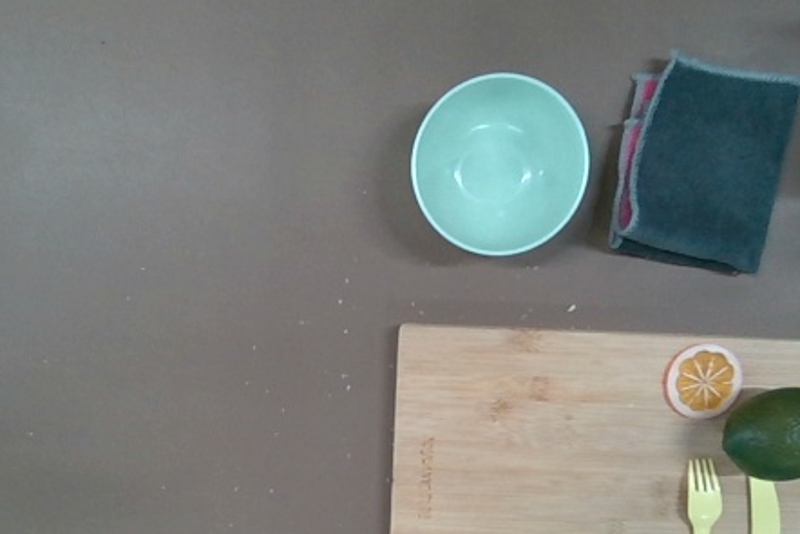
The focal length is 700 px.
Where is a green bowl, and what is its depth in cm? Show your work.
Pixel: (502, 145)
Endpoints: (436, 228), (564, 100)
Apparent size = √((564 - 436)² + (228 - 100)²) = 181 px
Real size ≈ 11.9 cm
Depth = focal length × real size / apparent size = 700 × 11.9 / 181 = 46.0 cm
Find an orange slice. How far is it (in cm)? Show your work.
Pixel: (703, 375)
Endpoints: (665, 381), (741, 381)
Apparent size = 741 - 665 = 76 px
Real size ≈ 5.7 cm
Depth = focal length × real size / apparent size = 700 × 5.7 / 76 = 52.5 cm
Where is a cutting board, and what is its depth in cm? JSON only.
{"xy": [542, 444], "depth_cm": 54.6}
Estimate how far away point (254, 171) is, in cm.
53.4
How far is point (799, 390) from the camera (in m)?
0.491
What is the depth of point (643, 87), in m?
0.503
